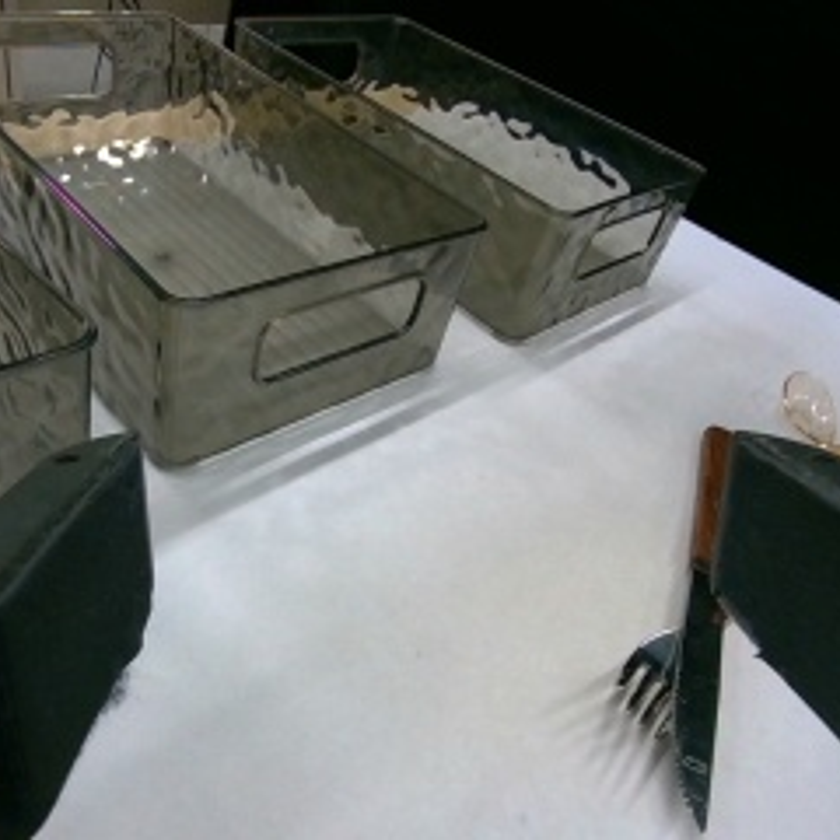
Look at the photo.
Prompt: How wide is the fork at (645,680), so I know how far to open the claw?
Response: My estimate is 20 mm.

